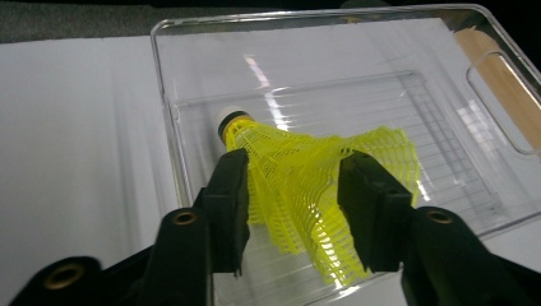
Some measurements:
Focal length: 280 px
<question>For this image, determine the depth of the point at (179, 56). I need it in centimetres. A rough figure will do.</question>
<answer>From where the picture was taken, the point at (179, 56) is about 24 cm away.</answer>
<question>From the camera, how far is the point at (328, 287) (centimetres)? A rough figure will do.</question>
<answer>The point at (328, 287) has a depth from the camera of 18 cm.</answer>
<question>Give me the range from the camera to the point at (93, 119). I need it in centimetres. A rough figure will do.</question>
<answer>The point at (93, 119) has a depth from the camera of 20 cm.</answer>
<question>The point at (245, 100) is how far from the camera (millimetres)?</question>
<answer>In camera coordinates, the point at (245, 100) has a depth of 231 mm.</answer>
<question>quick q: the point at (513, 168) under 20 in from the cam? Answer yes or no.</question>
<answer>yes</answer>
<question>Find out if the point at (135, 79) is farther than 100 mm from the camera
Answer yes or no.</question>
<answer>yes</answer>
